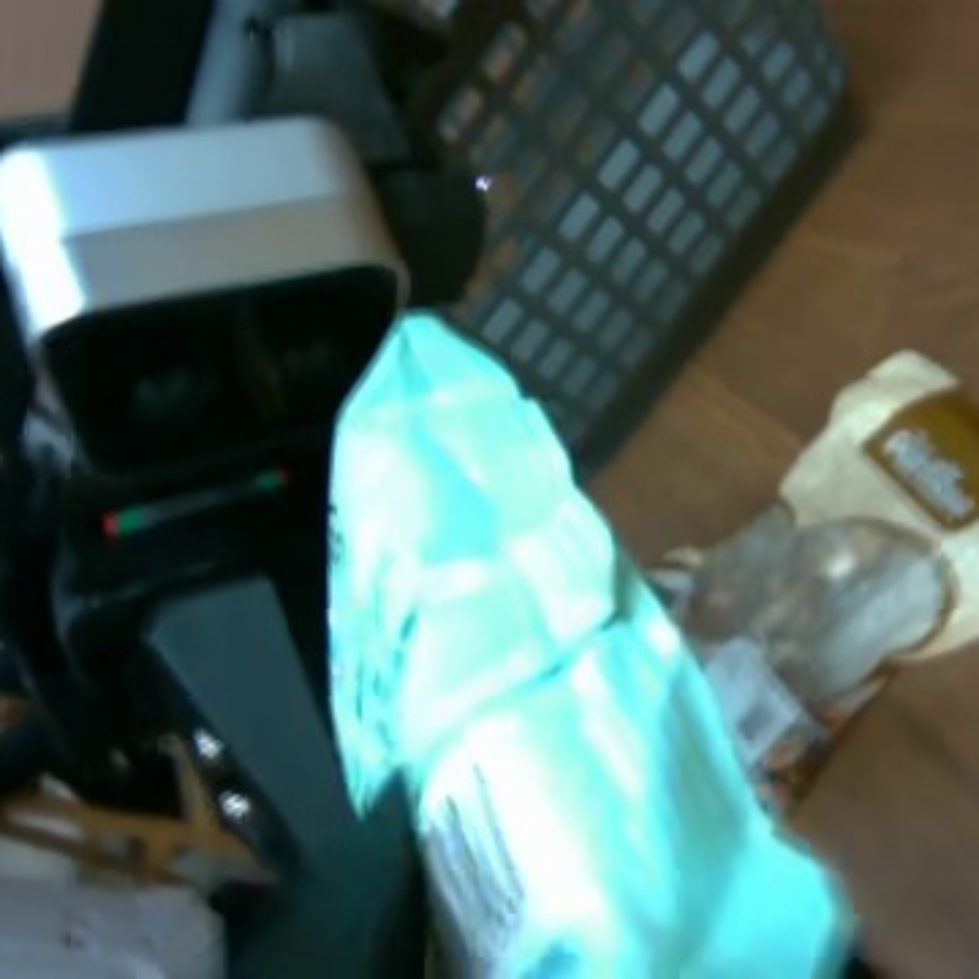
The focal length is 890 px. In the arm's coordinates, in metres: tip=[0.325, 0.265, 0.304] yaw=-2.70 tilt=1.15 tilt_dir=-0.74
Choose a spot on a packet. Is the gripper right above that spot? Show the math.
Packet: at (939, 515)
Spot straight below the gripper: (584, 810)
Error right in the image ≈ -0.037 m (measured parallel to the ground, though from here the point appears right of the landing spot)
Error up in the image ≈ 0.188 m
Image right, in the arm's axes = (cos(yaw), sin(yaw)) = (cos(-2.70), sin(-2.70)) = (-0.904, -0.427)
Image up, in the arm's axes = (-sin(yaw), cos(yaw)) = (0.427, -0.904)
Move = error right × image right + error up × image up = -0.037 × (-0.904, -0.427) + 0.188 × (0.427, -0.904) = (0.114, -0.154) m
Goal = tip + move = (0.325, 0.265) + (0.114, -0.154) = (0.439, 0.111) m
Distance to move = √(0.114² + (-0.154)²) = 0.192 m
Lined up (within 0.02 m)? 0.192 ≥ 0.02, so no
